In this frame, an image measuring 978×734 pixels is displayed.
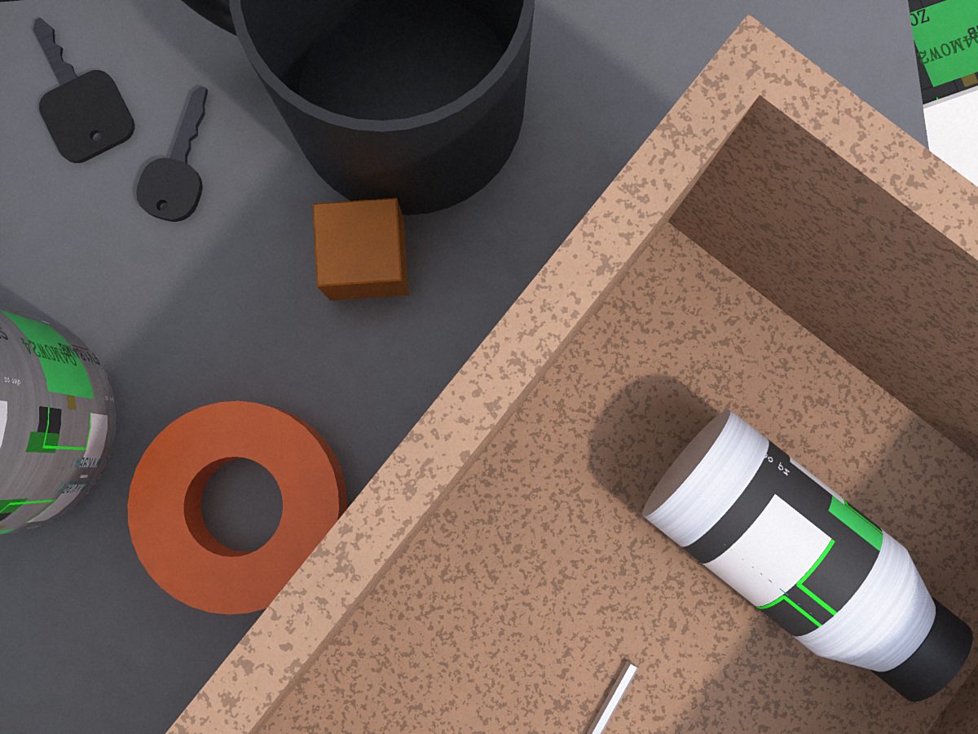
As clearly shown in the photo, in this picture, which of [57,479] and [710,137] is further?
[57,479]

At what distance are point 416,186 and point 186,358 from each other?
0.102 metres

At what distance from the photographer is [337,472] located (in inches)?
12.82

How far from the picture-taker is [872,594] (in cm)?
28.7

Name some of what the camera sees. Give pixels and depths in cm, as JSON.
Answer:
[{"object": "bottle", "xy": [807, 559], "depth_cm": 28.8}]

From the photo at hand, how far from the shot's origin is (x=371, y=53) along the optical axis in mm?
348

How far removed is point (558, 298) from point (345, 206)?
121mm

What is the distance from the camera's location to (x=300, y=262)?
34.4 centimetres

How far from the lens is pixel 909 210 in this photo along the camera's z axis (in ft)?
0.735

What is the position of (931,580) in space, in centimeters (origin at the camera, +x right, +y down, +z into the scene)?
(14.9, 7.2, 33.0)

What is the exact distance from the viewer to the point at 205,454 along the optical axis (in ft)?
1.044

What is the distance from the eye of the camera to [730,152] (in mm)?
262

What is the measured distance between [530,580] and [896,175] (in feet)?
0.575

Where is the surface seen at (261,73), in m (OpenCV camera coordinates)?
(-0.061, -0.078, 0.262)

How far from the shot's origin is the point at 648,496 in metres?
0.333

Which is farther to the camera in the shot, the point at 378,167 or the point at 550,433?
the point at 550,433

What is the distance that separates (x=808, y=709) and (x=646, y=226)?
0.191 metres

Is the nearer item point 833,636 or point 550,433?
point 833,636
